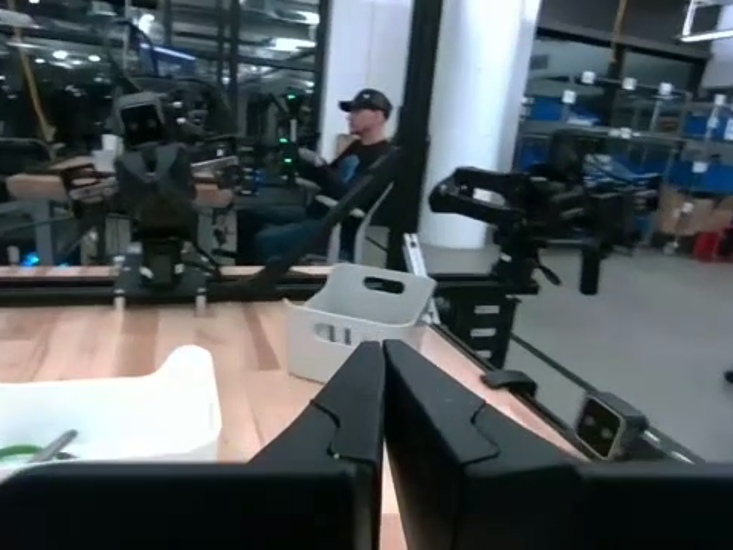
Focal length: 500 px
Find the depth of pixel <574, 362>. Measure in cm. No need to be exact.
276 cm.
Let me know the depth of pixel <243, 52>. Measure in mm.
4211 mm.
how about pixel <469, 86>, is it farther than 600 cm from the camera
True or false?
False.
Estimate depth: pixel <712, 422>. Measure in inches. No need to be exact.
90 in.
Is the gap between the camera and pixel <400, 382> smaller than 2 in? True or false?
False.
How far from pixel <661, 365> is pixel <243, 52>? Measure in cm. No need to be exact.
389 cm.
